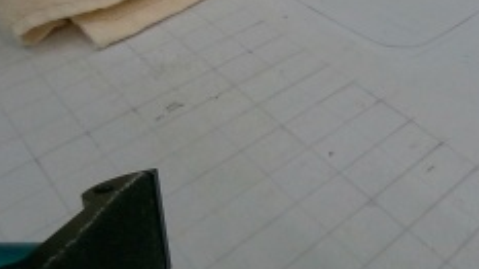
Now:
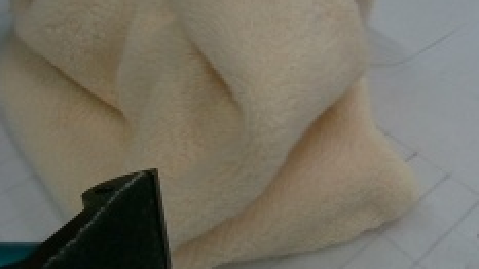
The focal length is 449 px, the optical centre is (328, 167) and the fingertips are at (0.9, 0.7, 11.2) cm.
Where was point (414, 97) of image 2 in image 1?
[438, 82]
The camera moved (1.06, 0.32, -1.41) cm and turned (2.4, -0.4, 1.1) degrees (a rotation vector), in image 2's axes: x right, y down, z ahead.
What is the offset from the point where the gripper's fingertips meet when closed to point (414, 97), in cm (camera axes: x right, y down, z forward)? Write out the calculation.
In image 1: (438, 82)
Lens distortion: small
Corrected for the turn = (438, 82) rotated by (-2.4, 0.4, -1.1) degrees = (439, 99)
Disparity in x = 439 − 414 = 25 px
Pixels from centre = 439 − 328 = 111 px
Depth = (focal length × move right − pixels from centre × move ahead) ÷ disparity = (449 × 1.06 − 111 × (-1.41)) ÷ 25 = (475.94 − (-156.51)) ÷ 25 = 632.45 ÷ 25 = 25.3 cm
Right of the camera = (x − centre x) × depth ÷ focal length = (414 − 328) × 25.3 ÷ 449 = 4.8 cm
Down from the camera = (y − centre y) × depth ÷ focal length = (97 − 167) × 25.3 ÷ 449 = -3.9 cm
From the fingertips = (right, down, depth) − fingertips = (4.8, -3.9, 25.3) − (0.9, 0.7, 11.2) = (3.9, -4.6, 14.1) cm
Would the fingertips close on that exact spot? no
